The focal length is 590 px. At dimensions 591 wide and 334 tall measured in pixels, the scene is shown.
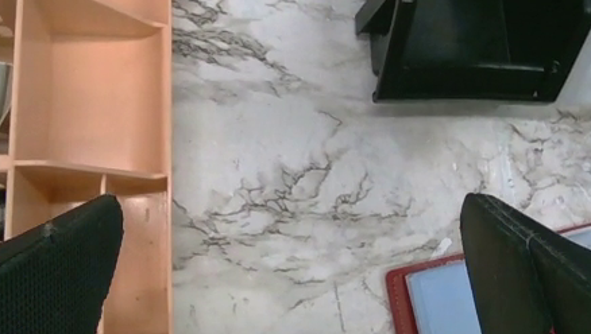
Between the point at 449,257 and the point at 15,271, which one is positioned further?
the point at 449,257

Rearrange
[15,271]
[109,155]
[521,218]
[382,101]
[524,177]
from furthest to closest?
[524,177]
[382,101]
[109,155]
[521,218]
[15,271]

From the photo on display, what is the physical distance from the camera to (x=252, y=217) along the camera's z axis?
34.1 cm

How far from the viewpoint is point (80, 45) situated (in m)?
0.309

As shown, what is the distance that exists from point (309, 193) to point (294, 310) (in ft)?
0.222

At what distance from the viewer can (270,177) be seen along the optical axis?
1.137ft

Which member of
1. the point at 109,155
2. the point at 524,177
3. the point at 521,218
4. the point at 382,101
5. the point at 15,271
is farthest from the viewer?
the point at 524,177

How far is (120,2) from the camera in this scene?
1.113 ft

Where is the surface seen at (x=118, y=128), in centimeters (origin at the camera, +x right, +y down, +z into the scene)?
(-9.2, -2.0, 30.7)

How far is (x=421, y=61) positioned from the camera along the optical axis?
1.073ft

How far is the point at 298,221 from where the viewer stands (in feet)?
1.134

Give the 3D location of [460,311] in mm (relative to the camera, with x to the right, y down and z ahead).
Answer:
(99, 87, 352)

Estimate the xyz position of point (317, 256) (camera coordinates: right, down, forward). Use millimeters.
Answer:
(13, 52, 345)

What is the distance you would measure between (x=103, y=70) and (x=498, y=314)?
0.250 meters

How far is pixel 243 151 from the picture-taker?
346mm

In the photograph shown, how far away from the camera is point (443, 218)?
0.364 meters

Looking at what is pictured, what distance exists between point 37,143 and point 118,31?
7.4 centimetres

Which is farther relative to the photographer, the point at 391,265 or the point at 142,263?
the point at 391,265

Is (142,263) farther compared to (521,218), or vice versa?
(142,263)

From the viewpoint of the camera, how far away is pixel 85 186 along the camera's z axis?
0.280m

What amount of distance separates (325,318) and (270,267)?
4.3 centimetres

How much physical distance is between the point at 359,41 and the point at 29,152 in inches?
8.18

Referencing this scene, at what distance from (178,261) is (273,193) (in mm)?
65
